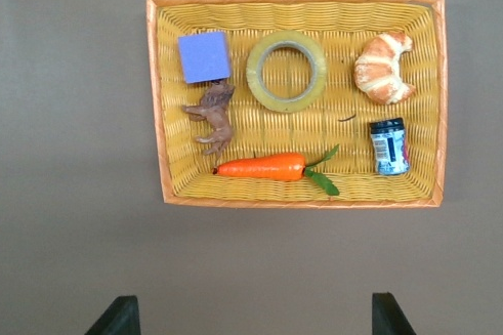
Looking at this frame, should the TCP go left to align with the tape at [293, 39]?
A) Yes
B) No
B

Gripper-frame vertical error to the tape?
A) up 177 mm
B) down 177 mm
A

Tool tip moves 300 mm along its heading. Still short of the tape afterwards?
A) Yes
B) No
A

